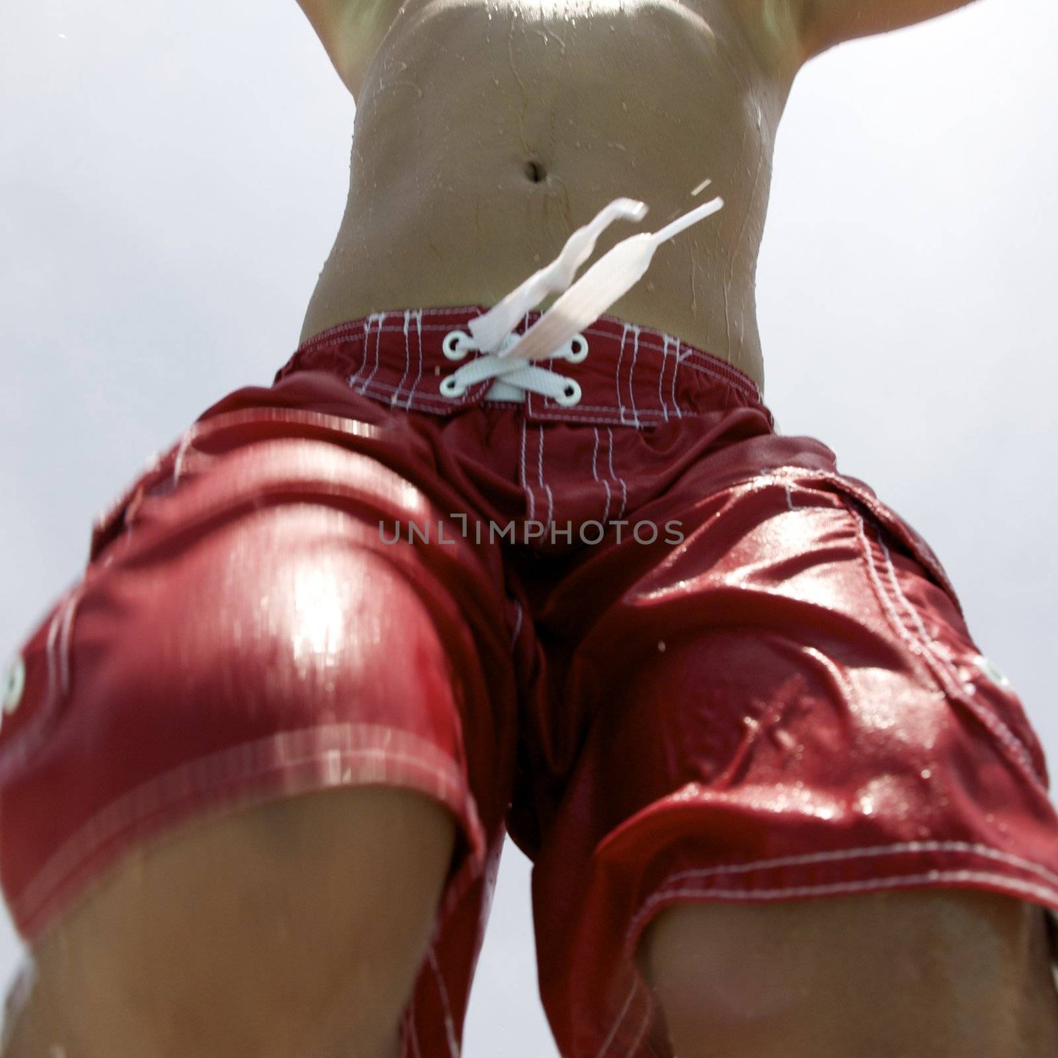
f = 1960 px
The distance from the camera to the shorts hem near column 246, row 791 is 878 mm.
Taking depth into account, the shoelace-style tie near column 562, row 312 and the waistband near column 601, row 377 are 81 mm apart.
The spot at pixel column 604, row 705 lies at a distance from the spot at pixel column 520, row 151 of about 456 mm.
Relative to the camera, the shoelace-style tie near column 562, row 312 sits at a depth of 1180 mm.
The real-world distance between the spot at pixel column 641, row 64 and the shorts hem near column 246, row 791 is approximately 734 mm.
